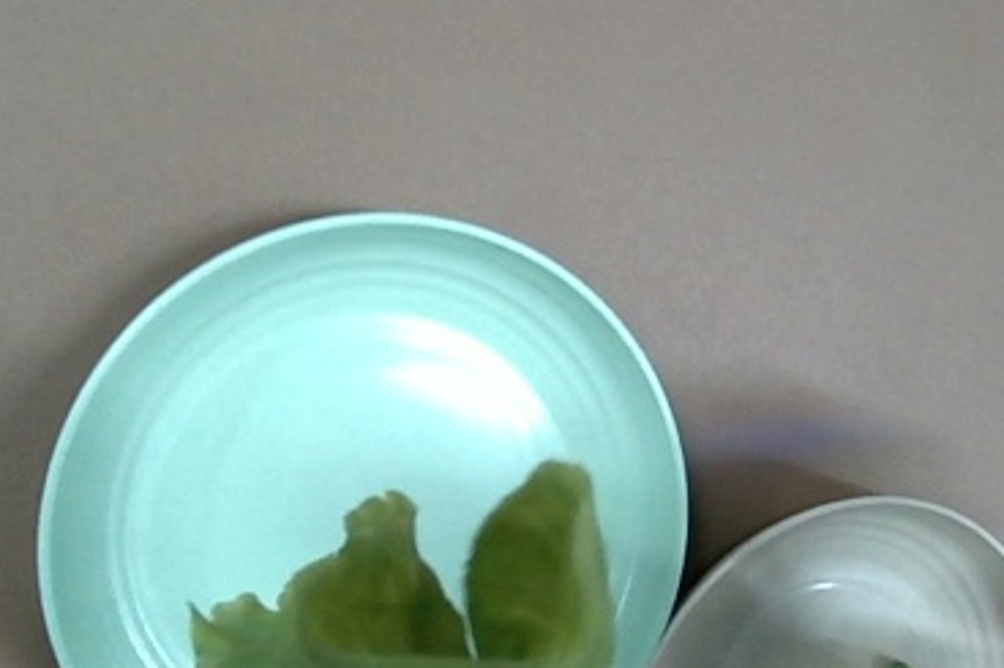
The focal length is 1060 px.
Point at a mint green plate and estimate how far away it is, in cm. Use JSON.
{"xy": [345, 361], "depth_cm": 32.6}
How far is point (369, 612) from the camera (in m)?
0.140
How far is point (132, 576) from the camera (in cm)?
30.9
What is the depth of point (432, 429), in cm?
34.0
